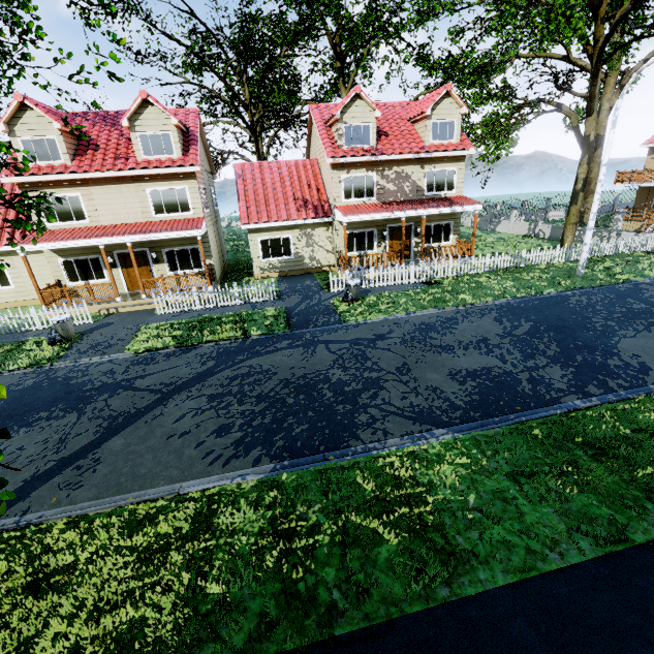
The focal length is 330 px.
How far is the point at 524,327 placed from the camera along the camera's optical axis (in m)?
11.8

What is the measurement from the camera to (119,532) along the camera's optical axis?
17.6 ft

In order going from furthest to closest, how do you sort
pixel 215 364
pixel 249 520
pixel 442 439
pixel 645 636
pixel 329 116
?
pixel 329 116 > pixel 215 364 > pixel 442 439 > pixel 249 520 > pixel 645 636

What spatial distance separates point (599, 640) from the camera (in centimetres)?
368

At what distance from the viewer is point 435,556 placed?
4.65 meters

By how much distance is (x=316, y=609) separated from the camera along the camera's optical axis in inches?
164

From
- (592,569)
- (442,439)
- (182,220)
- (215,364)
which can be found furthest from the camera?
(182,220)

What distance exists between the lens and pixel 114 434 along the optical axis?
25.8 feet

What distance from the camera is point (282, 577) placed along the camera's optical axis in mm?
4530

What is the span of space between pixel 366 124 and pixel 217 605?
1995 centimetres

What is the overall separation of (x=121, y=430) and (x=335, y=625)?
21.4 feet

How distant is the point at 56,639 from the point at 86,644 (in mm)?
433

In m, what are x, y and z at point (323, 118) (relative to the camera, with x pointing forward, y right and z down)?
(19.40, -0.18, -12.21)

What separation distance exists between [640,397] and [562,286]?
9416 millimetres

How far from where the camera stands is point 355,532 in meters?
5.07

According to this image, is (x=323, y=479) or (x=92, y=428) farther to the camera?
(x=92, y=428)

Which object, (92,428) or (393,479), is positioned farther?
(92,428)

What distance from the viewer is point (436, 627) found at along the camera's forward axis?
389cm

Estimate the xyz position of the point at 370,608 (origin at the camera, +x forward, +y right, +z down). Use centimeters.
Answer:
(414, 55, 353)

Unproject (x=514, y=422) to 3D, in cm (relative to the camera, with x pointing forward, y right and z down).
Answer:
(724, 411, 209)

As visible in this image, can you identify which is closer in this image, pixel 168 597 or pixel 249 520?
pixel 168 597

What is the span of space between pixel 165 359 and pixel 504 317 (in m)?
12.6

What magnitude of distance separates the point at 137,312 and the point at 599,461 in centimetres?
1767
